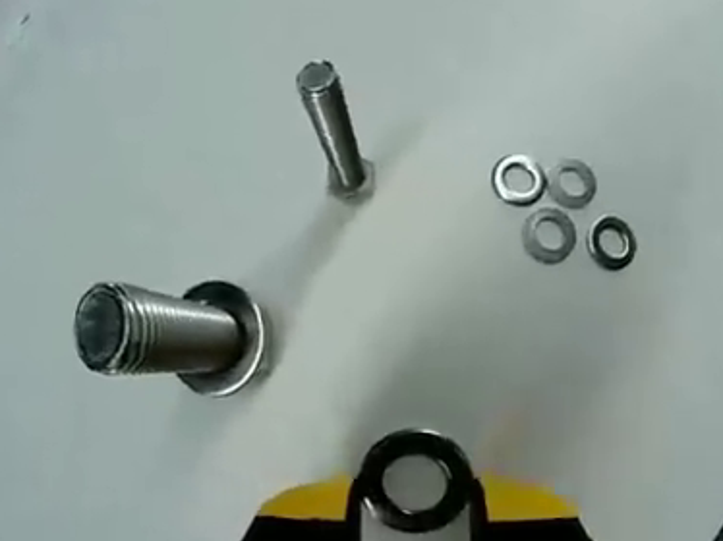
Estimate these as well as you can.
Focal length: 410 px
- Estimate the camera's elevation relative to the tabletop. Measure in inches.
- The camera is at 5.1 inches.
